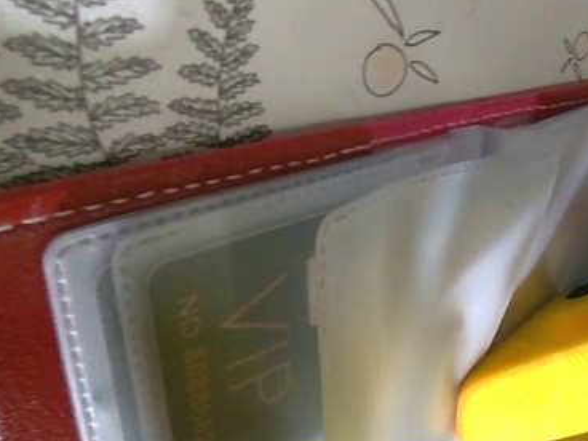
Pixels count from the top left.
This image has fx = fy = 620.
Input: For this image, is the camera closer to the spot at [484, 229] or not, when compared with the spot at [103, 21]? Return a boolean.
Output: false
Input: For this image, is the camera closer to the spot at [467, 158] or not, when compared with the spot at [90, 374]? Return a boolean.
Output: false
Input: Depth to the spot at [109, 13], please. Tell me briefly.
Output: 0.070 m, roughly.
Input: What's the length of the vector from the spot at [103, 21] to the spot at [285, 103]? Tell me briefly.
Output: Just about 0.026 m.
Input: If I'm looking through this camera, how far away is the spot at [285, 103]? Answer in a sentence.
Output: That's 0.086 m.
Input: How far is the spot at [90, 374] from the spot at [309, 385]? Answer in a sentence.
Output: I'd say 0.034 m.
